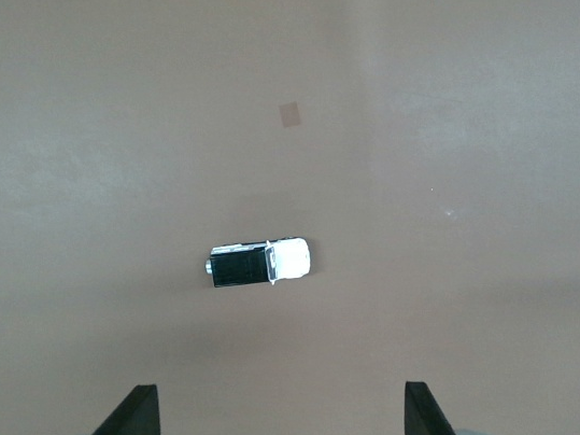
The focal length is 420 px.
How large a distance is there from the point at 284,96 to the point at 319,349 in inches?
13.57

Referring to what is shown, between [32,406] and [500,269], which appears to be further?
[32,406]

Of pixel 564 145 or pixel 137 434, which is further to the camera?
pixel 564 145

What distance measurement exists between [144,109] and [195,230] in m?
0.173

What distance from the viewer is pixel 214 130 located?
0.560 meters

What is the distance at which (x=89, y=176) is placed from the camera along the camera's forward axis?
1.900ft

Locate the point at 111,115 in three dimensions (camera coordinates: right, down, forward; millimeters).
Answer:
(-237, -135, 569)

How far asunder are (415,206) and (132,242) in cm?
38.7

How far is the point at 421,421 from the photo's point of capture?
120mm

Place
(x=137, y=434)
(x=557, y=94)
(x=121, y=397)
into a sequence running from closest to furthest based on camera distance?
1. (x=137, y=434)
2. (x=557, y=94)
3. (x=121, y=397)

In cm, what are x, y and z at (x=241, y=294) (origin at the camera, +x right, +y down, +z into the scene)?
(-6.6, 10.7, 57.7)

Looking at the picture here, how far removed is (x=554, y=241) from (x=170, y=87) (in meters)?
0.546

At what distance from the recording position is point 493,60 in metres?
0.522

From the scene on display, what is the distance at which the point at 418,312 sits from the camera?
55.7 centimetres

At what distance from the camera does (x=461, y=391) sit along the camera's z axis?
0.560 metres

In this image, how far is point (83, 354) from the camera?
60.2cm

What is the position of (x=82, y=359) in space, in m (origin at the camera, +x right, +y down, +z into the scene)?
(-0.298, 0.204, 0.603)

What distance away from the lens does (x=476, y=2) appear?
1.702ft

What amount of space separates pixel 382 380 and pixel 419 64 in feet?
1.401

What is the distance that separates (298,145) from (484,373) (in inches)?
15.87

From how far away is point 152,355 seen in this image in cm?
59.4

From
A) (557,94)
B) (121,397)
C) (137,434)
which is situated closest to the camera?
(137,434)

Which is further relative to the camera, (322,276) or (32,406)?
(32,406)
